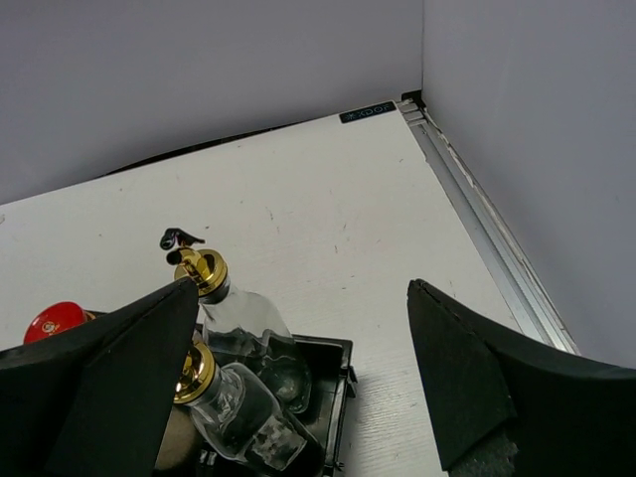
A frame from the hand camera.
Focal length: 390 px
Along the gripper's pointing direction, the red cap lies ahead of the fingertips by 12 centimeters.
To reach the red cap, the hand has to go left.
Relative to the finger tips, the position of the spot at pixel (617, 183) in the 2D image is higher.
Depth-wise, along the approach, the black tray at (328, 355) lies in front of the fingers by 9 centimeters.
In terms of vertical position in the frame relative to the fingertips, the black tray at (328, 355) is further down.
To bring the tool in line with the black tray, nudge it right.
